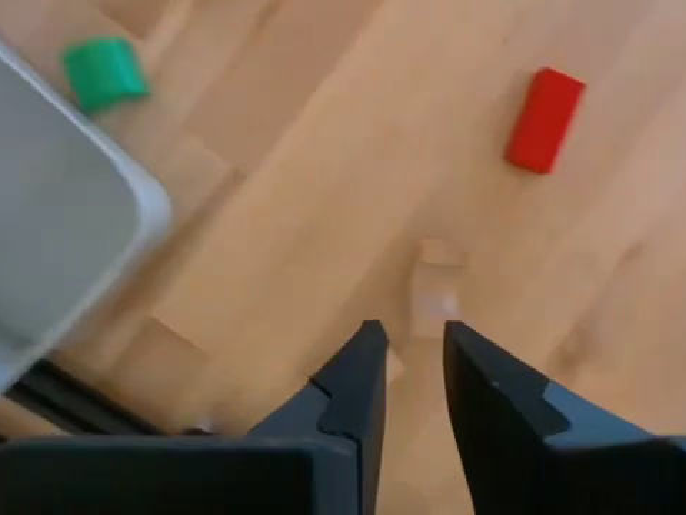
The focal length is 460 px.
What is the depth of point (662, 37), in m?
0.317
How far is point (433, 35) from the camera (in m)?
0.291
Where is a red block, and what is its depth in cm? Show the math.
Pixel: (553, 95)
Endpoints: (526, 167), (562, 73)
Span in the image = √((562 − 526)² + (167 − 73)²) = 101 px
Real span ≈ 6.6 cm
Depth = focal length × real span ÷ span in the image = 460 × 6.6 ÷ 101 = 30.1 cm
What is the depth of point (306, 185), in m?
0.291
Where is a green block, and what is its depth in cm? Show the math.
Pixel: (106, 76)
Endpoints: (70, 83), (137, 61)
Span in the image = √((137 − 70)² + (83 − 61)²) = 71 px
Real span ≈ 3.7 cm
Depth = focal length × real span ÷ span in the image = 460 × 3.7 ÷ 71 = 24.0 cm
